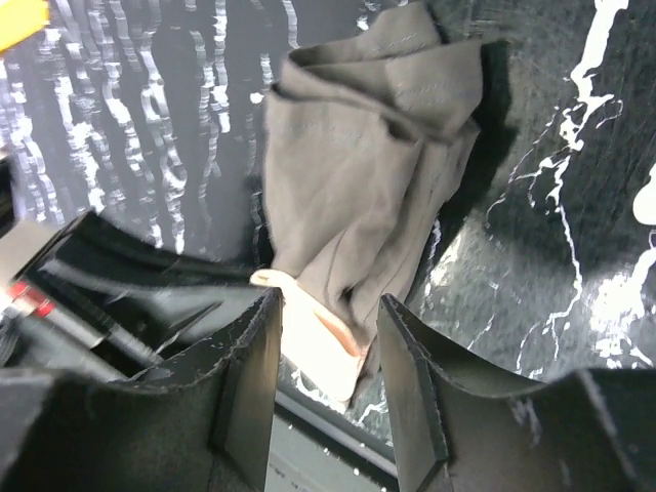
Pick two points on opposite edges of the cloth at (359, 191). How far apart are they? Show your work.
True size ≈ 8.2 cm
Endpoints: (267, 151), (432, 223)
Size in the image = sqrt((432 - 267)^2 + (223 - 151)^2) = 180 px
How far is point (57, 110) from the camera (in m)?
0.381
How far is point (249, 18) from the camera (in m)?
0.205
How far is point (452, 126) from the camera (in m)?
0.148
